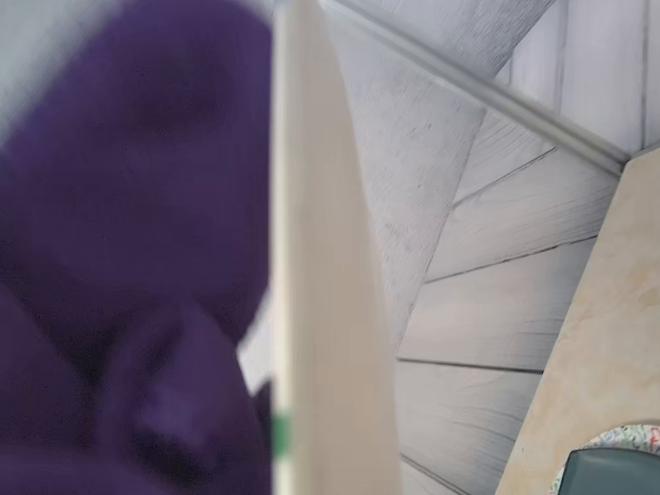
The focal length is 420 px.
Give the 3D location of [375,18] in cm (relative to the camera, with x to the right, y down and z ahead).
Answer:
(7.1, -30.0, 66.4)

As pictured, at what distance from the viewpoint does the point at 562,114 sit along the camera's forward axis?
0.66 metres

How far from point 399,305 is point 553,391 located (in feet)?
0.84

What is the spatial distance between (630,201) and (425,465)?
0.49 m

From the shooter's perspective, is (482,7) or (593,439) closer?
(593,439)

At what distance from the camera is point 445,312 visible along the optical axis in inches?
26.00

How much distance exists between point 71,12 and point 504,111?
0.61m

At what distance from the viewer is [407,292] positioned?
0.66m

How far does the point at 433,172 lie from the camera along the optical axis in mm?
677

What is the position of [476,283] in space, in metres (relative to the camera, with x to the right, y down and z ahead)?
(0.241, 0.058, 0.669)

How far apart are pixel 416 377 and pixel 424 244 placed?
7.78 inches

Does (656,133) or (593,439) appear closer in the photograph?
(593,439)

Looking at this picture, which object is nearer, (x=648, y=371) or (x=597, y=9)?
(x=648, y=371)

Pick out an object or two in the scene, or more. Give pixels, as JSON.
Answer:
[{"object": "plate", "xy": [331, 312]}]

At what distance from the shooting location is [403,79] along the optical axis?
684 millimetres

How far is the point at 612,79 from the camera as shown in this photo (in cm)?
56.4

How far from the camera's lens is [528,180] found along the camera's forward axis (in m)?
0.69

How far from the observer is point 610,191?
68.5cm
